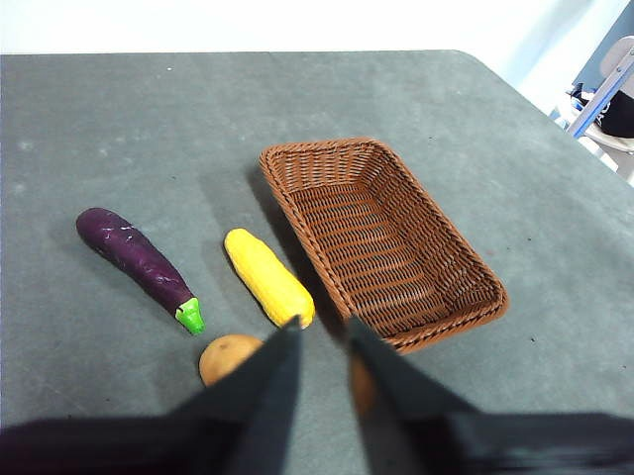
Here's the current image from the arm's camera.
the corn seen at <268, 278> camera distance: 45 centimetres
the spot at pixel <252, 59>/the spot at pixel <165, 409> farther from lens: the spot at pixel <252, 59>
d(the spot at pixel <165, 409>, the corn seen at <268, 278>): 15 centimetres
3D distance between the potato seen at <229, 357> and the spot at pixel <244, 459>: 31 centimetres
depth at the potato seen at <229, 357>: 36 centimetres
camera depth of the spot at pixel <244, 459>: 7 centimetres
